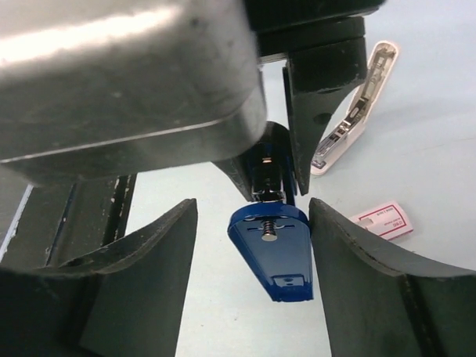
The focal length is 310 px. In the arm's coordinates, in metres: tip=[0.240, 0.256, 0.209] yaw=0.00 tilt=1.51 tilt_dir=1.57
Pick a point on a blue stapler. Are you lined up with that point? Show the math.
Blue stapler: at (273, 251)
Spot straight below the gripper: (265, 298)
Error right in the picture ≈ 0.010 m
Error up in the picture ≈ -0.013 m (measured parallel to the ground, though from here the point appears above the landing spot)
Picture right, in the arm's axes = (cos(yaw), sin(yaw)) = (cos(0.00), sin(0.00)) = (1.000, 0.000)
Picture up, in the arm's axes = (-sin(yaw), cos(yaw)) = (0.000, 1.000)
Move = error right · picture right + error up · picture up = 0.010 · (1.000, 0.000) + (-0.013) · (0.000, 1.000) = (0.010, -0.013) m
New position = tip + move = (0.240, 0.256) + (0.010, -0.013) = (0.250, 0.243) m
Length of the move = √(0.010² + (-0.013)²) = 0.016 m
Lined up (within 0.02 m)? 0.016 < 0.02, so yes
